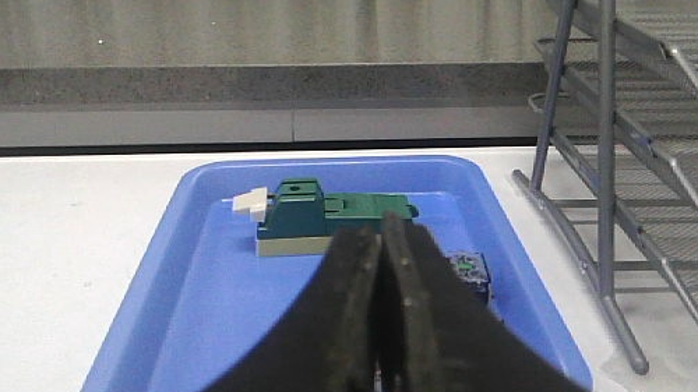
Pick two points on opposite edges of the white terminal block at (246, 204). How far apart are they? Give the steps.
Physical span ~ 2.8 cm
Edge pixels: (232, 204), (267, 204)
Span in pixels = 267 - 232 = 35 px
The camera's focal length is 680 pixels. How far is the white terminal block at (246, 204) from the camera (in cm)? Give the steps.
Distance = focal length * physical span / span in pixels = 680 * 2.8 / 35 = 54.4 cm
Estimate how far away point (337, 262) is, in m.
0.102
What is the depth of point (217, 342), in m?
0.428
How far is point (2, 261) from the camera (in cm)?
52.3
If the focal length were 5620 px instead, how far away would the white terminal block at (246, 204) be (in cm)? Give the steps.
Distance = focal length * physical span / span in pixels = 5620 * 2.8 / 35 = 449.6 cm
